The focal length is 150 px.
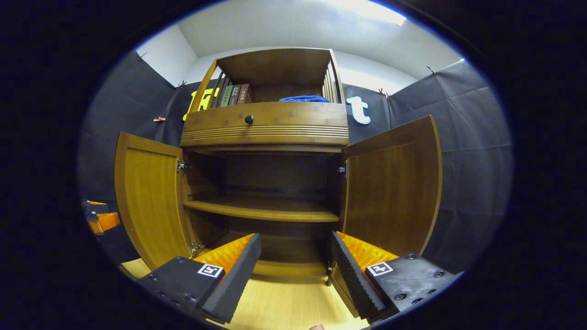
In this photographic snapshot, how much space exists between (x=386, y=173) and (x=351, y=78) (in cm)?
134.5

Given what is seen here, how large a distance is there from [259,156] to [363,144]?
1.831 feet

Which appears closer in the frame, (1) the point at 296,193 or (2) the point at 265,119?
(2) the point at 265,119

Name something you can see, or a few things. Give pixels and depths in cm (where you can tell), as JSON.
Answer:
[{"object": "blue cloth", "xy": [303, 98], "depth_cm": 49.8}, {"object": "pale wood floor", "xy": [284, 307]}, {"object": "shoe cabinet", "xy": [266, 133], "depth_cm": 39.3}, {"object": "small dark knob", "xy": [249, 119], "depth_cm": 37.7}]

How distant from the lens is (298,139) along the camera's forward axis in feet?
1.277

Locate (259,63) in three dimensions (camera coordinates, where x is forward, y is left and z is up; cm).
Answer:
(56.3, 18.2, 61.5)

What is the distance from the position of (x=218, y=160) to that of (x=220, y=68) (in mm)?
562

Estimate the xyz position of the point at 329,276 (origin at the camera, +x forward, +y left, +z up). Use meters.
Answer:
(0.399, -0.128, -0.459)

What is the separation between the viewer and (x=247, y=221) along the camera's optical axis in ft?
2.459

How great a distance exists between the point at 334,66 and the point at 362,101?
0.738 m

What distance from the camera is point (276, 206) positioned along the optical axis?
20.57 inches

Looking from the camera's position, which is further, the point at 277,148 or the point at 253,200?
the point at 253,200

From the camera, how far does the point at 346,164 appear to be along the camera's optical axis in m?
0.375

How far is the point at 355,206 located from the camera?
1.056 feet

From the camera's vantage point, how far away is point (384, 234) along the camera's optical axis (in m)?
0.195

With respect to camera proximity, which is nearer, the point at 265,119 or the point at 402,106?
the point at 265,119

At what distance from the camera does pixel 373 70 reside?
1.100m

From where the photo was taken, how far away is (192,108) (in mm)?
413
